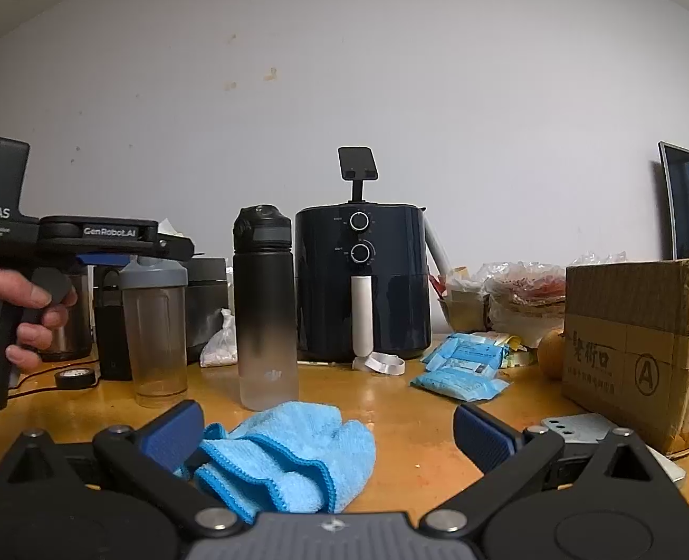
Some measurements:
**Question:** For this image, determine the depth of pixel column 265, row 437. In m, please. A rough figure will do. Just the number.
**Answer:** 0.23

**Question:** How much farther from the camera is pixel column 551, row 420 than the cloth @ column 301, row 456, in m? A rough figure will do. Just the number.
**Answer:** 0.11

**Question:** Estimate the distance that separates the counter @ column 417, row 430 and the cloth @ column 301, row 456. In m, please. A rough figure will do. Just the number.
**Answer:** 0.18

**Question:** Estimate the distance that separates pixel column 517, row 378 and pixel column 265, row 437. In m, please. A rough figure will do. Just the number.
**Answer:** 0.43

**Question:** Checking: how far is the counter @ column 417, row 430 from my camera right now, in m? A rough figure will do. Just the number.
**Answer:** 0.37

